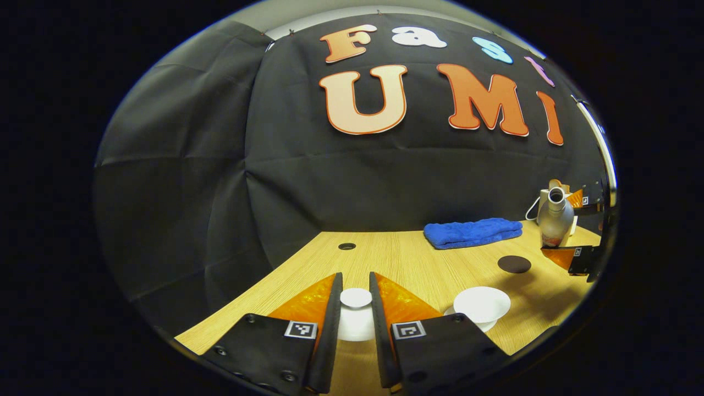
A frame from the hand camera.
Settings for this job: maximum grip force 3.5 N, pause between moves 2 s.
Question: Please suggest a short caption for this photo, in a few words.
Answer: Gripper view of a wooden tabletop

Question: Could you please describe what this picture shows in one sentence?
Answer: A wide-angle view from a gripper shows a wooden table with white dishes, a blue cloth and a second gripper holding a greyish object on the right, in front of a black fabric backdrop decorated with colourful letters.

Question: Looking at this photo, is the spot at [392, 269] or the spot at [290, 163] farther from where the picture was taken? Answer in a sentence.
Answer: Between the spot at [392, 269] and the spot at [290, 163], the one lying at greater depth is the spot at [290, 163].

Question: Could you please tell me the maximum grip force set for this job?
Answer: 3.5 N

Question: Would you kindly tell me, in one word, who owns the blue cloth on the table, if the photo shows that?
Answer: Unknown

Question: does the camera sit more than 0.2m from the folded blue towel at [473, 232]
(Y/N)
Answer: Y.

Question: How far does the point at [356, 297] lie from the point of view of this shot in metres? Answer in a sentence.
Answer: From where the picture was taken, the point at [356, 297] is about 0.102m away.

